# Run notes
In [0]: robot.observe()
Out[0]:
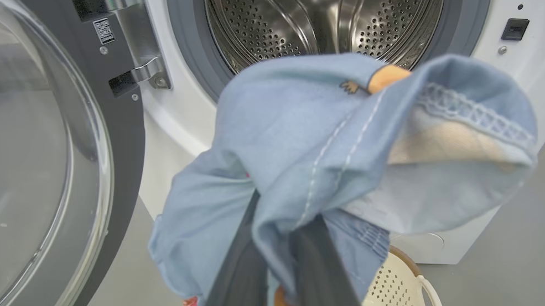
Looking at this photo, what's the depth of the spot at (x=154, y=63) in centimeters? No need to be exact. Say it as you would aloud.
thirty centimetres

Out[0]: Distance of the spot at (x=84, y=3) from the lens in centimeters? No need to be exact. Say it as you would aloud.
twenty-one centimetres

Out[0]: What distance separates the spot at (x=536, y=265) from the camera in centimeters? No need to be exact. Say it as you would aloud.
forty-nine centimetres

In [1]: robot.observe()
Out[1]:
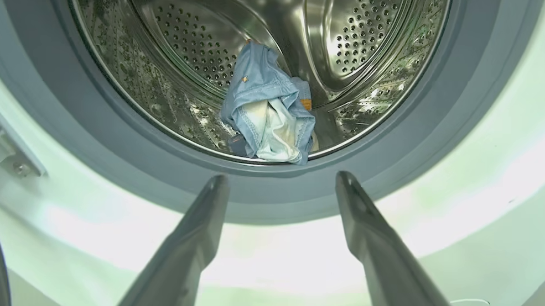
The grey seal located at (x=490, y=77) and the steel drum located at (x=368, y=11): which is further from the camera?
the steel drum

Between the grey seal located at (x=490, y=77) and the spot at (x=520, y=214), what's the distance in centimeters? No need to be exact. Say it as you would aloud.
thirteen centimetres

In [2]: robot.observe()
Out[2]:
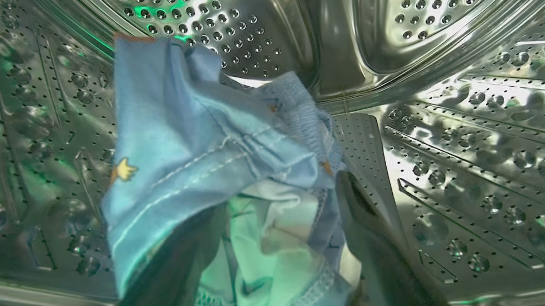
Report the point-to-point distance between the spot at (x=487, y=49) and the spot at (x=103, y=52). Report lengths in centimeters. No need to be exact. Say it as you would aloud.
thirty-six centimetres

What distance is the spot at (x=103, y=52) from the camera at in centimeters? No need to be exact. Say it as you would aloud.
twenty-six centimetres

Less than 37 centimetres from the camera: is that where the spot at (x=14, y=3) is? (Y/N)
Y

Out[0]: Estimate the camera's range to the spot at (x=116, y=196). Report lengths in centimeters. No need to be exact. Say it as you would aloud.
twenty-eight centimetres

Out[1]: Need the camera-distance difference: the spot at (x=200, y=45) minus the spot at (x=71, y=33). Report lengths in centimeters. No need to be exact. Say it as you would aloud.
twenty-nine centimetres

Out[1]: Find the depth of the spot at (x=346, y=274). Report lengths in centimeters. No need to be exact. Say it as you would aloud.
twenty-eight centimetres

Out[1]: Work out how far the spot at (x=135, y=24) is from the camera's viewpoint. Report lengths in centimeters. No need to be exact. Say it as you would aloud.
forty-four centimetres

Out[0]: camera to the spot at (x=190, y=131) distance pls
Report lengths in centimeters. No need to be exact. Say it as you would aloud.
thirty-seven centimetres

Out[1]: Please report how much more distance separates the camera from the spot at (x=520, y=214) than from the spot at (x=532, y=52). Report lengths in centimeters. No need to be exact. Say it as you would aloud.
seven centimetres

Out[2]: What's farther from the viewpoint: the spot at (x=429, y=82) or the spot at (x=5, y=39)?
the spot at (x=429, y=82)

